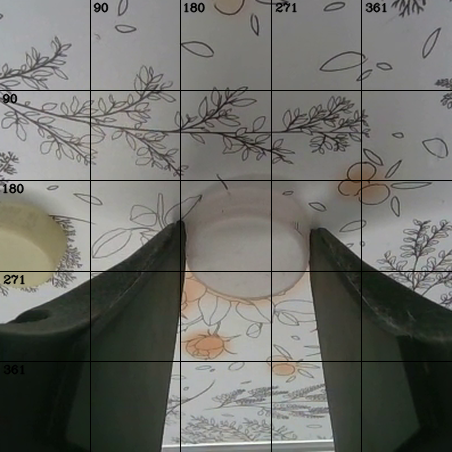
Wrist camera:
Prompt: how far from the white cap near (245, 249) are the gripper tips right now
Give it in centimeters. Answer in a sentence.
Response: The distance separating the white cap near (245, 249) from the fingertips is 1.1 cm.

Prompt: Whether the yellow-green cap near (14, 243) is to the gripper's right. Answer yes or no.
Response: No

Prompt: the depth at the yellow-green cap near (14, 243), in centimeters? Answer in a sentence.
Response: From where the picture was taken, the yellow-green cap near (14, 243) is about 14.0 cm away.

